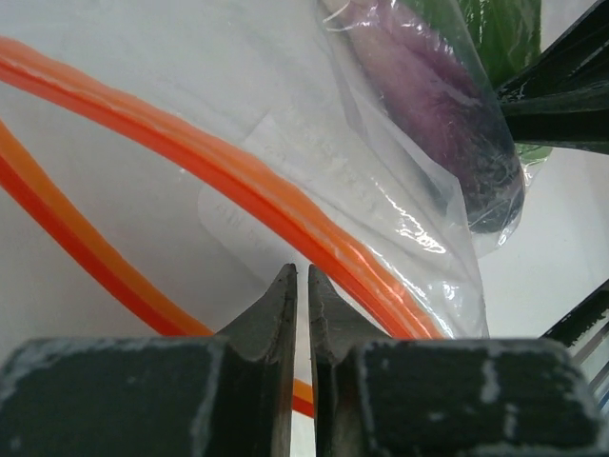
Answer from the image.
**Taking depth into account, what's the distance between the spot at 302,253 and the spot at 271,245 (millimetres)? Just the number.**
13

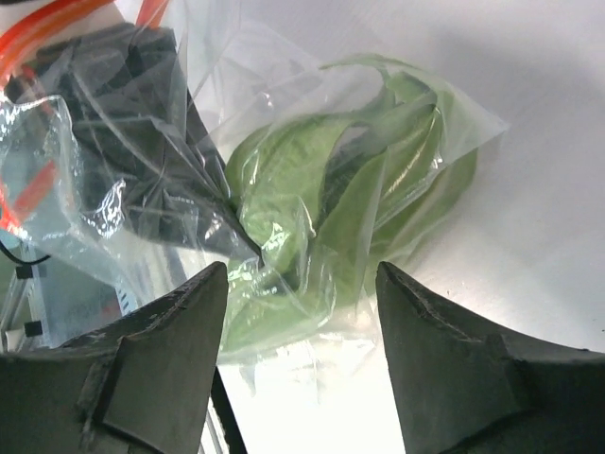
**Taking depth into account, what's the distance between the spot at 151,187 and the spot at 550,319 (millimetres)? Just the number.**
186

